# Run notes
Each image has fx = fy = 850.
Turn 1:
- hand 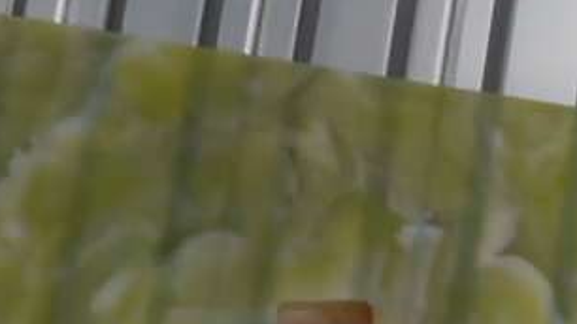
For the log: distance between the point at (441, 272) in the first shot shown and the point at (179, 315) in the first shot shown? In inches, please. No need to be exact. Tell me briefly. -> Roughly 4 inches.
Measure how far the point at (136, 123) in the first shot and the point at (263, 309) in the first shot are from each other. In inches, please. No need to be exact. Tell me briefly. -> 4 inches
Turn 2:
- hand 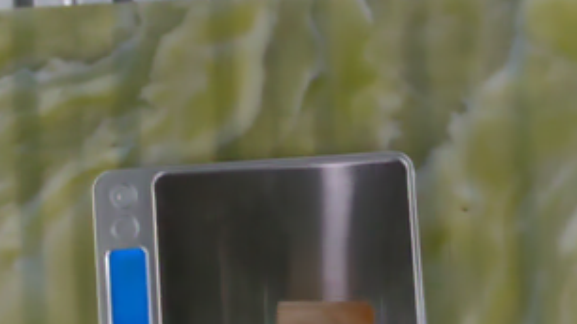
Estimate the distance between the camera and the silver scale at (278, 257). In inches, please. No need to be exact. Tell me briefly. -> Looks like 13 inches.
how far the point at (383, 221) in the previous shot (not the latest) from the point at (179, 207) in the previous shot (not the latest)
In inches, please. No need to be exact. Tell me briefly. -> Roughly 3 inches in a straight line.
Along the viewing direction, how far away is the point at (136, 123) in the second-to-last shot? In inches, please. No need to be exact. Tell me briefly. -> 14 inches, roughly.
